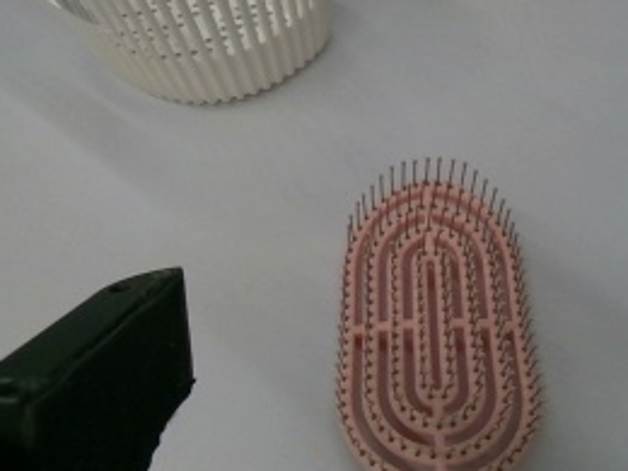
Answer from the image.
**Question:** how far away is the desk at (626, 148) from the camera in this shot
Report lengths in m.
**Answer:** Looking through the camera, the desk at (626, 148) is about 0.226 meters away.

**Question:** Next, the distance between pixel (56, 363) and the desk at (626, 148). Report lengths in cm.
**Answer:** The direct distance between pixel (56, 363) and the desk at (626, 148) works out to 24.4 centimeters.

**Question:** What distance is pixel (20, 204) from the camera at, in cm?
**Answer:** Seen from the camera, pixel (20, 204) lies at a depth of 27.2 centimeters.

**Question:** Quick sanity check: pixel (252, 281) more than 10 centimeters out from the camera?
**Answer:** Yes

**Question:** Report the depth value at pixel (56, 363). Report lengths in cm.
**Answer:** The z-distance from the camera to pixel (56, 363) is 6.6 centimeters.

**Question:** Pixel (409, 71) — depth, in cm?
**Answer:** The range from the camera to pixel (409, 71) is 27.5 centimeters.

